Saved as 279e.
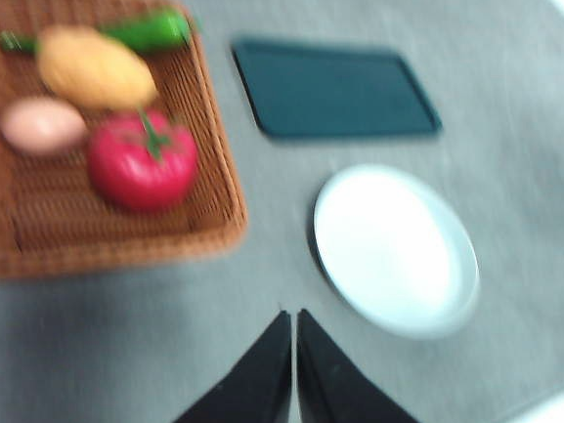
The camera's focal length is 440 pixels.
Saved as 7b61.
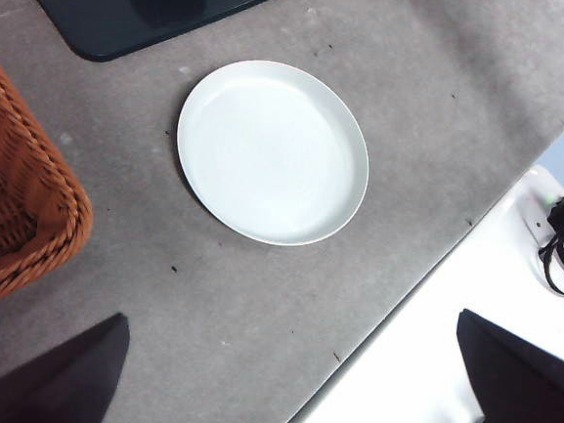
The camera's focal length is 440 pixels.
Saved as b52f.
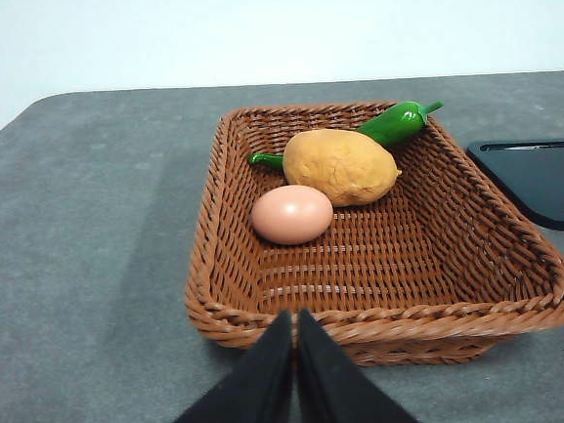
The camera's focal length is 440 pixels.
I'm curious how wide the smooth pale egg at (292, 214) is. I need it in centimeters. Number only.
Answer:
6.1
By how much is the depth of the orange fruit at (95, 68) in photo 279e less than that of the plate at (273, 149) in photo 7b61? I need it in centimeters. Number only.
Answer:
6.1
